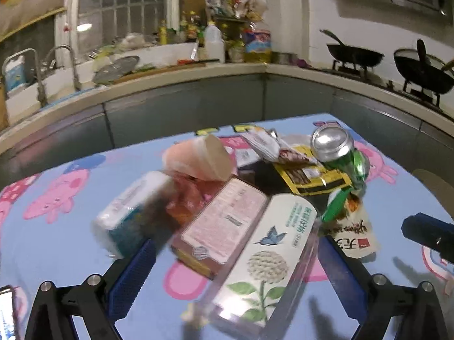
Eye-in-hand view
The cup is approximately 0.050 m in width.
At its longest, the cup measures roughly 0.089 m.
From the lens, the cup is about 0.227 m away.
